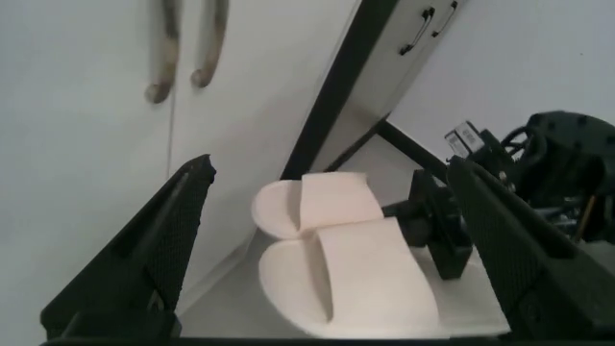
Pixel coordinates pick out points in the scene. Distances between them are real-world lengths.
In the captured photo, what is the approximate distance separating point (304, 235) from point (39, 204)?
202 mm

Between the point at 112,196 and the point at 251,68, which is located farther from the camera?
the point at 251,68

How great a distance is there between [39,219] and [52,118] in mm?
58

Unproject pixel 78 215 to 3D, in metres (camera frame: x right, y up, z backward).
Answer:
(-0.136, -0.023, -0.187)

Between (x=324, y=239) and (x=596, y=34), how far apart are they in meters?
1.02

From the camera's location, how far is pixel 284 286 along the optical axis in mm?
273

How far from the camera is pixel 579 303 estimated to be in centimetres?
6.7

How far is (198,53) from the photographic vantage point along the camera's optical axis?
21.3 cm

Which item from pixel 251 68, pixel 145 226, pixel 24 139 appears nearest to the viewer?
pixel 145 226

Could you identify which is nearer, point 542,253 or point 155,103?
point 542,253

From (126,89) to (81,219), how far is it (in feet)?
0.28

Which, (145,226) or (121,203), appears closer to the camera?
(145,226)

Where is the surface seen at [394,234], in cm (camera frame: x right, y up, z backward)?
(8.1, -5.1, -28.3)

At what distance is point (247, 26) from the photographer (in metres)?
0.25

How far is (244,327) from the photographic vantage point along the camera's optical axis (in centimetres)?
71.4

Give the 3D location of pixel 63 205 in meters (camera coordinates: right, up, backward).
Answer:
(-0.136, -0.015, -0.175)

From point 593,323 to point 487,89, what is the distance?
114.2cm

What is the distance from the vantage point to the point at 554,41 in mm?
868

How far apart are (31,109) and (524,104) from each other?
118.5cm

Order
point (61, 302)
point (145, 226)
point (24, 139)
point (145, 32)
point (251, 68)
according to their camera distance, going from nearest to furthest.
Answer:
1. point (61, 302)
2. point (145, 226)
3. point (24, 139)
4. point (145, 32)
5. point (251, 68)

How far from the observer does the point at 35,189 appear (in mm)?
156

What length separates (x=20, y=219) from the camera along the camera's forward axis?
15.7cm

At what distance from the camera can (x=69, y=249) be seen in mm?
193
